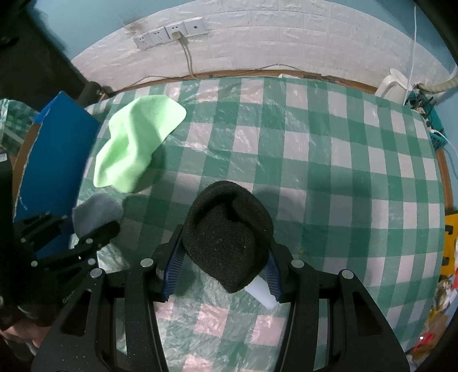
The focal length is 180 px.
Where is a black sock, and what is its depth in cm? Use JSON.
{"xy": [227, 231], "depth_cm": 9.2}
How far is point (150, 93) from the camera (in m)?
0.23
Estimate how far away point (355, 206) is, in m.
0.16
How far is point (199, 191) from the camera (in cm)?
19.5
